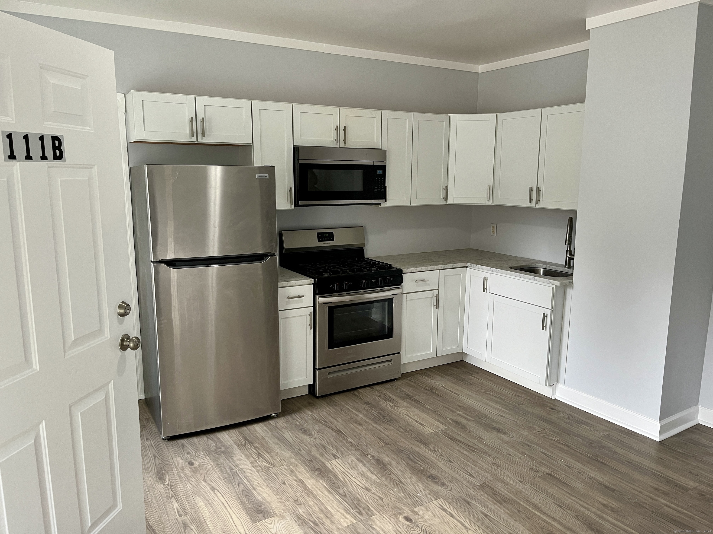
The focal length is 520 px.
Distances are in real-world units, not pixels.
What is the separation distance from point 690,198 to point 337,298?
7.29 ft

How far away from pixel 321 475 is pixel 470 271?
2136 mm

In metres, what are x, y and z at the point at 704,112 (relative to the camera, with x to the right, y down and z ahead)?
(1.96, -0.87, 2.93)

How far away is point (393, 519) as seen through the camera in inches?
93.7

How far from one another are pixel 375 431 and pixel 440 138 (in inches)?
94.9

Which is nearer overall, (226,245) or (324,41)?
(226,245)

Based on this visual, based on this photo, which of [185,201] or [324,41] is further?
[324,41]

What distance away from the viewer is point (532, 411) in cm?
351

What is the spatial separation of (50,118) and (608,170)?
3029 mm

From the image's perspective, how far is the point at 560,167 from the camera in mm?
3732

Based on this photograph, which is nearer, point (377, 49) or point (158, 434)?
point (158, 434)

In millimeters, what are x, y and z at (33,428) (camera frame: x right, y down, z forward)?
(-956, 478, 1539)

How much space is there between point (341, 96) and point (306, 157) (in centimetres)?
85

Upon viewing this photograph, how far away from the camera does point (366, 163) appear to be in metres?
3.91

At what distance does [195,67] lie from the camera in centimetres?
357

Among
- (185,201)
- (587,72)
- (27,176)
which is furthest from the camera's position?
(587,72)

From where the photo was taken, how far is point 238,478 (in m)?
2.70

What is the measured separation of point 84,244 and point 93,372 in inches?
17.4

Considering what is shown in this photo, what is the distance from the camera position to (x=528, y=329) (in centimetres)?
375

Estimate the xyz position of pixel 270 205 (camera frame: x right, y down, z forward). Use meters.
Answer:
(-0.53, -0.37, 3.17)

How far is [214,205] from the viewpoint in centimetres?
299

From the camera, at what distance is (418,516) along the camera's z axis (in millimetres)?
2406

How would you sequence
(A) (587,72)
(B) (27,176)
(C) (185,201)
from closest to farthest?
(B) (27,176), (C) (185,201), (A) (587,72)
